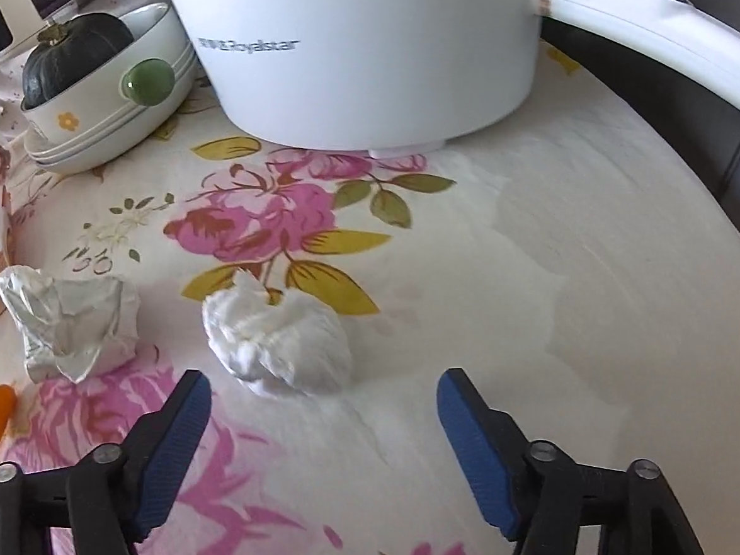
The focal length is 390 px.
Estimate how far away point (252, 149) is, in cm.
22.4
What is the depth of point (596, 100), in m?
0.193
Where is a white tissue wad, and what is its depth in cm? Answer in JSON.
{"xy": [276, 345], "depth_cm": 11.1}
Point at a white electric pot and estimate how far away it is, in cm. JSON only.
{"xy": [355, 21], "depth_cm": 12.7}
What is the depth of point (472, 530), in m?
0.097
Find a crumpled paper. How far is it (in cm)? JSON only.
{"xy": [72, 329], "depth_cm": 13.1}
